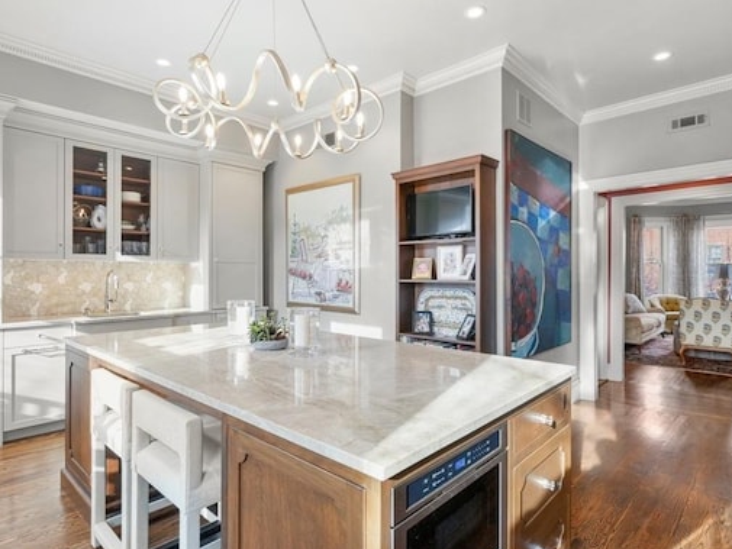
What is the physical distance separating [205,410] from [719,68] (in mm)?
4744

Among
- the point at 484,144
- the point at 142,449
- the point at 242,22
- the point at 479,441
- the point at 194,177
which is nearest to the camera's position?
the point at 479,441

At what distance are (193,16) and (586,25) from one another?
8.77 ft

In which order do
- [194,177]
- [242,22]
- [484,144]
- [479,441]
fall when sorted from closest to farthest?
1. [479,441]
2. [242,22]
3. [484,144]
4. [194,177]

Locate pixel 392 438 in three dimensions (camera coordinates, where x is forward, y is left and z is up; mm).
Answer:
(1069, -59, -391)

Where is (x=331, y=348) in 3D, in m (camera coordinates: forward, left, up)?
(2.25, 0.18, -0.37)

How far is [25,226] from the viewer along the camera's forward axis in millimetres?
3420

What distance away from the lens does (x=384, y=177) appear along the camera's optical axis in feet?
13.1

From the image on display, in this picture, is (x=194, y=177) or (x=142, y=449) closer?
(x=142, y=449)

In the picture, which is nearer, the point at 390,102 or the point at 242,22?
the point at 242,22

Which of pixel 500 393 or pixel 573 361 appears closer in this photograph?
pixel 500 393

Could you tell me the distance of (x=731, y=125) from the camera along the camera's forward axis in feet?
13.4

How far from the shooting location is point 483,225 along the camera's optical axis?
3433mm

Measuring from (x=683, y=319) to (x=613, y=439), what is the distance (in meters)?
4.05

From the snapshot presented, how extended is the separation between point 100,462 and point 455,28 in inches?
134

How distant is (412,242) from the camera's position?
12.4ft

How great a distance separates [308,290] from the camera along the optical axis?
15.2 ft

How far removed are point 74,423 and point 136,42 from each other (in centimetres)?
272

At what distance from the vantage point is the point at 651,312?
911 cm

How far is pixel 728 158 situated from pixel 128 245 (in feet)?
17.9

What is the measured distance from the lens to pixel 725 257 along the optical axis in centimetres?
981

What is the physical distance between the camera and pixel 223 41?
10.7 ft

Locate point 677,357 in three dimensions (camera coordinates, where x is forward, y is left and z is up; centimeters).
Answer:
(701, -464, -124)
